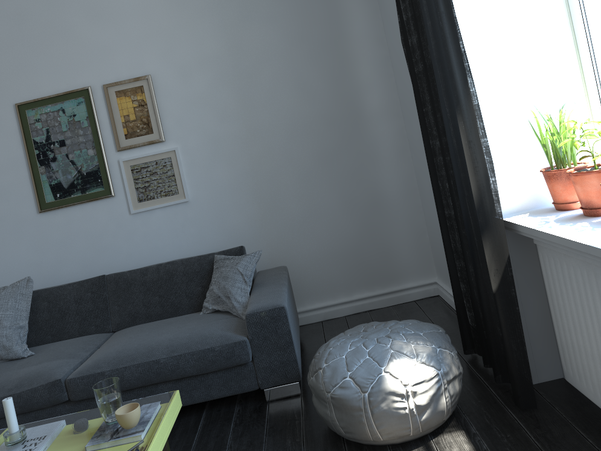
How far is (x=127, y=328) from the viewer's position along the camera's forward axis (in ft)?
11.6

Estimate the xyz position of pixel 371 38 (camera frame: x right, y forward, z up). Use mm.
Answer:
(520, 3773, 1369)

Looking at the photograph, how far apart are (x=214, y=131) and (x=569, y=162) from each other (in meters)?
2.45

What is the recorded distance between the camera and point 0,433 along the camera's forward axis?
10.4 meters

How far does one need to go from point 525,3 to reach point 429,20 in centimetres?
44

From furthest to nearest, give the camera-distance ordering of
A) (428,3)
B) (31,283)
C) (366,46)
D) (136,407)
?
(366,46), (31,283), (428,3), (136,407)

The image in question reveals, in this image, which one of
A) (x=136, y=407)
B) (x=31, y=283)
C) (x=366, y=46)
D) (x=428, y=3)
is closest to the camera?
(x=136, y=407)

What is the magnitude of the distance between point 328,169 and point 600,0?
7.04 ft

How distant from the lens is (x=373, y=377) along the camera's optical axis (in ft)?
7.25

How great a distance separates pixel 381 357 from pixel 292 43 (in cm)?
242

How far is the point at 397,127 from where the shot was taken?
386 centimetres

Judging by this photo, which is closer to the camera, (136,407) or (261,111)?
(136,407)

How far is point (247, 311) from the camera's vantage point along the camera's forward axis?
2.86m

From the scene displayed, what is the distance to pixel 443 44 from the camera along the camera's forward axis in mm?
2092

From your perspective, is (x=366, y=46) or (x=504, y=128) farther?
(x=366, y=46)

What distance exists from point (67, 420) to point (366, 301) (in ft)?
30.3

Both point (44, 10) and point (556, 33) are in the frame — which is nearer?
point (556, 33)

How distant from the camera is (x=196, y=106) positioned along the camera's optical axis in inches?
150

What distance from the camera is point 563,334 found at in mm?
2146

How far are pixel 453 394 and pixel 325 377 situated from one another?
52cm

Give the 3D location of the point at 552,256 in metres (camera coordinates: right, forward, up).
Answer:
(0.96, 2.05, -0.12)

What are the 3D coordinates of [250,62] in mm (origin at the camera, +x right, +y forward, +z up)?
(-367, 3779, 1189)

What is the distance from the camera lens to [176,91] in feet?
12.5
